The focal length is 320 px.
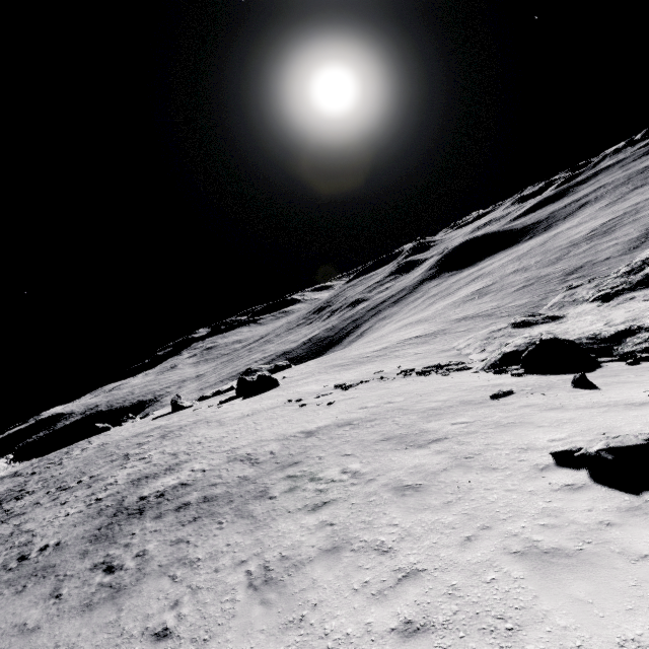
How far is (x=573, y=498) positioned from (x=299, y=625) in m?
5.57

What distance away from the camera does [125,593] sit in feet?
30.5

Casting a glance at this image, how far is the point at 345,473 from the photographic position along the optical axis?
11.2 m

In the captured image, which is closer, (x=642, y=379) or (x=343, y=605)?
(x=343, y=605)

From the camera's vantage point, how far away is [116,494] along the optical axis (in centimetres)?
1877

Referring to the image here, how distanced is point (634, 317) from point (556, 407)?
54.3ft

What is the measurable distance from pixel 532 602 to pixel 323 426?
1369 centimetres

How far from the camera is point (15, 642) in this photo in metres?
9.21

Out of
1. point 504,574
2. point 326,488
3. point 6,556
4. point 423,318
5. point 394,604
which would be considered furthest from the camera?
point 423,318

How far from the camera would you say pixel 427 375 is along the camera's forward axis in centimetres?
2642

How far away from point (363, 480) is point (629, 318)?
22498 mm

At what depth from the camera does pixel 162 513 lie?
1377cm

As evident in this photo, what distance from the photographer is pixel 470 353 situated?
105ft

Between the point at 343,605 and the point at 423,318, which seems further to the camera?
the point at 423,318

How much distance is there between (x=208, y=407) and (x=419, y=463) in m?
35.5

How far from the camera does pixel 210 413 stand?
34.0 meters

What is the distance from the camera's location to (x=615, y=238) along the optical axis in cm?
5966

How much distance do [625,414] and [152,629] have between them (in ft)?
42.1

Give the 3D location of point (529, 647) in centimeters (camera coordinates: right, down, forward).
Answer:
(244, 383, 385)

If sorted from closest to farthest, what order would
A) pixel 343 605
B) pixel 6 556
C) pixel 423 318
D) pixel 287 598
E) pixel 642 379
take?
pixel 343 605
pixel 287 598
pixel 642 379
pixel 6 556
pixel 423 318

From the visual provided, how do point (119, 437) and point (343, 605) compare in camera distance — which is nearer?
point (343, 605)

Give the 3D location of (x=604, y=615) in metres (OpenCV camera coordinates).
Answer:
(3.34, 3.46, 3.87)

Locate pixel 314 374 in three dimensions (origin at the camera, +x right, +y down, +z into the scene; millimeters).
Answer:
(-1342, 6990, 45188)
